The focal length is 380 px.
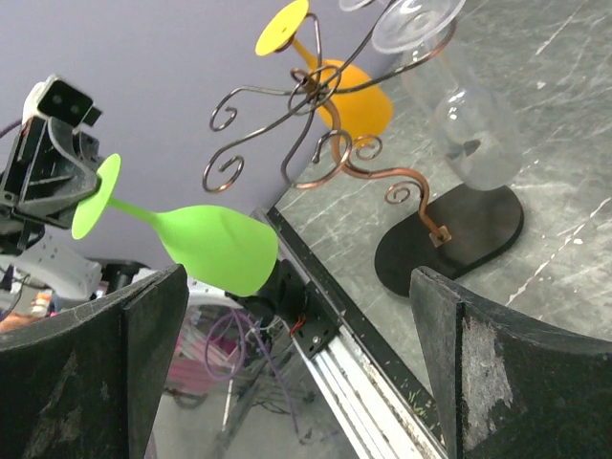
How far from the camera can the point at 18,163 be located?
340 millimetres

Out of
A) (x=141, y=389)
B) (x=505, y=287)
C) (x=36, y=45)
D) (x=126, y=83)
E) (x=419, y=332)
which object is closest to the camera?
(x=141, y=389)

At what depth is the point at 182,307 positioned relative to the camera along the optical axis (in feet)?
0.47

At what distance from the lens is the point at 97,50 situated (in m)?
0.58

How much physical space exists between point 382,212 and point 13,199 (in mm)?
492

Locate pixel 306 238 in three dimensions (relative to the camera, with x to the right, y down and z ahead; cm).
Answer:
(-1.3, 2.3, 72.9)

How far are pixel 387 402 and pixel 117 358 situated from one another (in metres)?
0.47

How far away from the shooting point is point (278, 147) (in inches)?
32.09

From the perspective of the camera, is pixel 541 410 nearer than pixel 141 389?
Yes

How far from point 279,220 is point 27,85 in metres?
0.48

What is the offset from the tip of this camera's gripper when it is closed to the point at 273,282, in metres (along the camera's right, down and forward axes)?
(-0.058, 0.067, 0.421)

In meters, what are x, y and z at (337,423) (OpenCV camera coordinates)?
(0.036, 0.293, 0.558)

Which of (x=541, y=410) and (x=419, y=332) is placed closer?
(x=541, y=410)

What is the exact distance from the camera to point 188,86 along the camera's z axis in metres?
0.67

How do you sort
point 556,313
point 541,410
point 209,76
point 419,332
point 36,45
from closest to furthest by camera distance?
point 541,410
point 419,332
point 556,313
point 36,45
point 209,76

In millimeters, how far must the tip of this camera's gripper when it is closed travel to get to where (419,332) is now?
49

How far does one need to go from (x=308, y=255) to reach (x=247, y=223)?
35.4 cm

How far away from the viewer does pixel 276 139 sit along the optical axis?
0.80 metres

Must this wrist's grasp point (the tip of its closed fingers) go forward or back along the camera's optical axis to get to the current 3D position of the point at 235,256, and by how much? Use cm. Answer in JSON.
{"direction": "forward", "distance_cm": 19.9}

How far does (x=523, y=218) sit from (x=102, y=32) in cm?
67.0

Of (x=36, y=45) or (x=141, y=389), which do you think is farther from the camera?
(x=36, y=45)

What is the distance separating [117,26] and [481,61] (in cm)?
60.2

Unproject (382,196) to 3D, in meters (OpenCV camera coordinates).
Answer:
(0.120, -0.053, 0.655)

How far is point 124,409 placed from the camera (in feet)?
0.32

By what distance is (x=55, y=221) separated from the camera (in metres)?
0.35

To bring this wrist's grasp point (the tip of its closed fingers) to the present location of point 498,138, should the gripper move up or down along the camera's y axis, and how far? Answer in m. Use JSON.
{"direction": "up", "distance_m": 0.093}

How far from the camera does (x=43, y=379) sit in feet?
0.23
